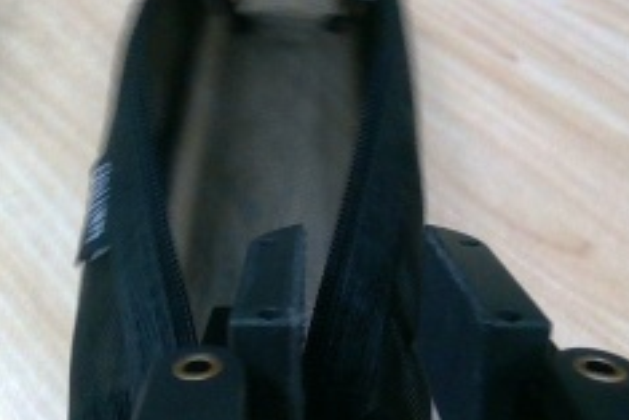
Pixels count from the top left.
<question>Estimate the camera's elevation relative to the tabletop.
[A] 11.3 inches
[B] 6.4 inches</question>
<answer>B</answer>
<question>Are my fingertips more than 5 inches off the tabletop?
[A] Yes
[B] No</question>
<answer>B</answer>
